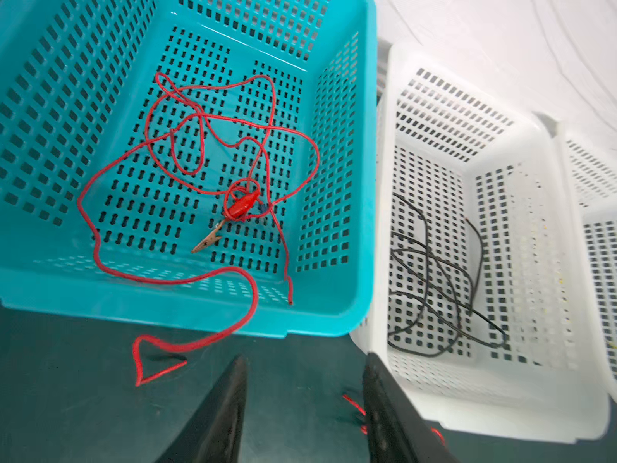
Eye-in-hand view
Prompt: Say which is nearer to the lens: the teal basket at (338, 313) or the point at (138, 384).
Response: teal basket at (338, 313)

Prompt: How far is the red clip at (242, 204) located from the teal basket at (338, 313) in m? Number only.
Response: 0.144

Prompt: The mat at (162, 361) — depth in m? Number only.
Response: 0.221

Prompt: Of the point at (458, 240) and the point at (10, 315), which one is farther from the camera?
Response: point at (458, 240)

